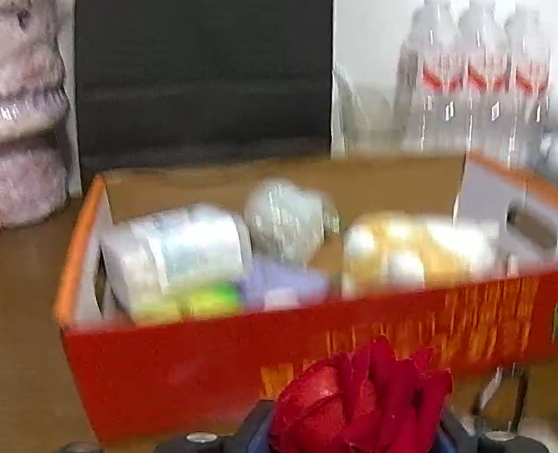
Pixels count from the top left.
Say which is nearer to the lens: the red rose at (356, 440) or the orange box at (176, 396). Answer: The red rose is closest.
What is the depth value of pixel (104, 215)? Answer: About 40.9 cm from the camera.
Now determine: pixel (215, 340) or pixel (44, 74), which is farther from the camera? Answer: Pixel (44, 74) sits farther back.
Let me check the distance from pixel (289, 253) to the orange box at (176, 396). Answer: Around 18.0 cm.
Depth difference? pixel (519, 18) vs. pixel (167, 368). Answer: Just about 38.4 cm.
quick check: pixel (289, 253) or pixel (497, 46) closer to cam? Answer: Pixel (289, 253) is closest.
